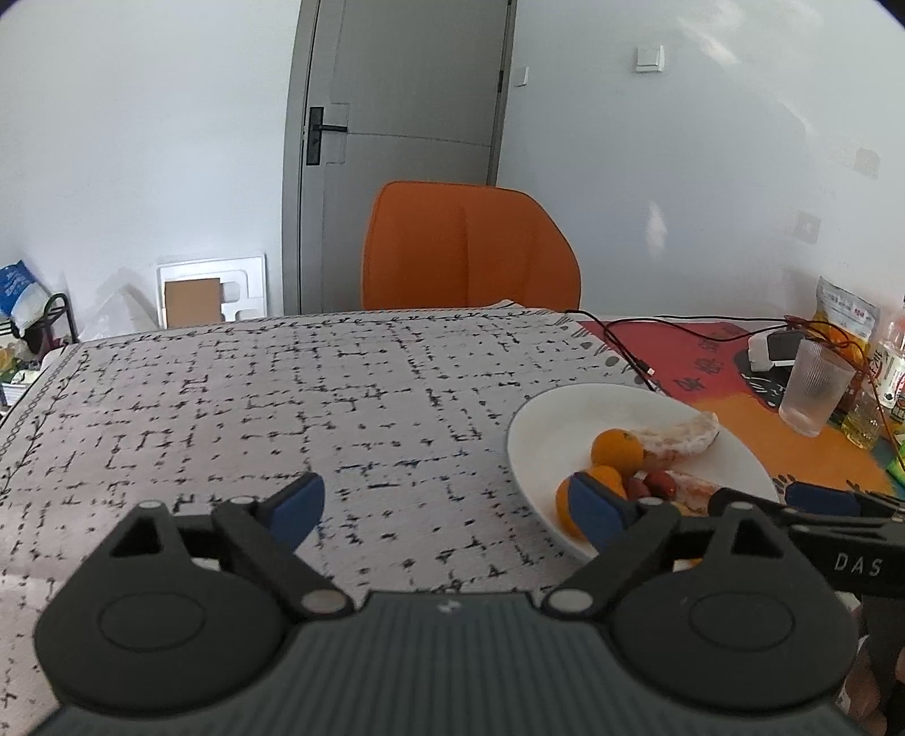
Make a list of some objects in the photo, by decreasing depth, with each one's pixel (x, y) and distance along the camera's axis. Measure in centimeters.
1. brown cardboard piece: [188, 303], 138.8 cm
2. white light switch: [520, 75], 135.6 cm
3. gray door: [413, 84], 134.5 cm
4. white light switch: [648, 59], 77.8 cm
5. orange chair: [427, 244], 73.7 cm
6. white power adapter: [767, 350], 49.9 cm
7. white plate: [550, 439], 28.6 cm
8. orange fruit: [620, 449], 26.5 cm
9. red fruit: [660, 484], 24.6 cm
10. red fruit: [636, 489], 24.1 cm
11. orange fruit: [561, 500], 22.7 cm

